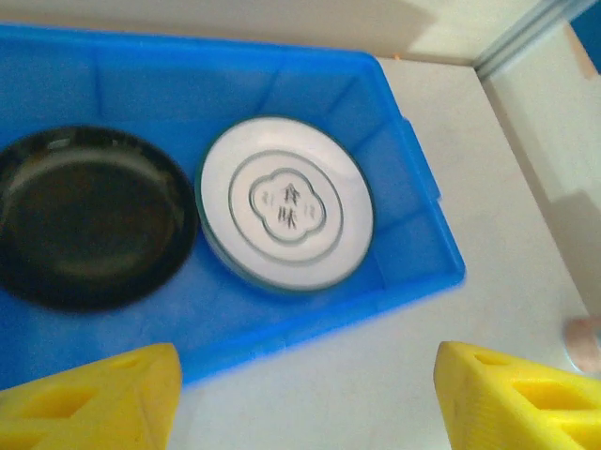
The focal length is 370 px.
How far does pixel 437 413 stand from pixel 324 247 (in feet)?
0.680

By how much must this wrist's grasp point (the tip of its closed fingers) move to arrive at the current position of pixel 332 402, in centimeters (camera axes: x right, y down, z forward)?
(2.7, 12.6, 23.7)

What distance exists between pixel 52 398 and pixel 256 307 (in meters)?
0.261

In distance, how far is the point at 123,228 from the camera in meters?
0.286

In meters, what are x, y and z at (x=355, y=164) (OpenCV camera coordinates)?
(0.057, -0.063, 0.389)

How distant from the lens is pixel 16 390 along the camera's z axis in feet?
0.225

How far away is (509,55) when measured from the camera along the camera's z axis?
62.1 centimetres

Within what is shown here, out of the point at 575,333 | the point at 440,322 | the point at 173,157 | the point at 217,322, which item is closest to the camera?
the point at 217,322

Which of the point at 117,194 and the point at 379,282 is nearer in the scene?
the point at 117,194

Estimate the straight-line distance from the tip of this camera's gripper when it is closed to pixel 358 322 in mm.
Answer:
174

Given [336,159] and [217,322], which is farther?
[336,159]

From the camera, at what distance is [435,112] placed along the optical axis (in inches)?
21.51

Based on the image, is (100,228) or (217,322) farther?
(217,322)

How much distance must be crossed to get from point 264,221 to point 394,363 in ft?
0.640

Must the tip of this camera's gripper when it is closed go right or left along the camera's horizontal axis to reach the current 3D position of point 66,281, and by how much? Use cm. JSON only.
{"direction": "left", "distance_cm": 16.3}

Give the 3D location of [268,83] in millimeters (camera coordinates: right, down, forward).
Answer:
(-31, -132, 347)

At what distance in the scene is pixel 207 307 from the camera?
0.310m

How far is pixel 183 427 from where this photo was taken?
27.6 cm

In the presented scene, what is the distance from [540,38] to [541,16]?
3.4 centimetres

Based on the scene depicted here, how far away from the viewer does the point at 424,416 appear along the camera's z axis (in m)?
0.365

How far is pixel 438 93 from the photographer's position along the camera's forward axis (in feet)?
1.851

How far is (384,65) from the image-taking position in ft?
1.739

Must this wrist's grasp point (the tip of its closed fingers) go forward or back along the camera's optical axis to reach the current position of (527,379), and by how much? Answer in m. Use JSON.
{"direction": "back", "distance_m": 0.024}

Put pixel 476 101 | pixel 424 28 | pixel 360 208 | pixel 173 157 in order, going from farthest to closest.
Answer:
pixel 476 101 → pixel 424 28 → pixel 360 208 → pixel 173 157

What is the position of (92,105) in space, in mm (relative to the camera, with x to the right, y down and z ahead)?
(-169, -97, 297)

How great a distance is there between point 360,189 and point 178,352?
230mm

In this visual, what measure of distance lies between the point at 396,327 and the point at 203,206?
0.234 meters
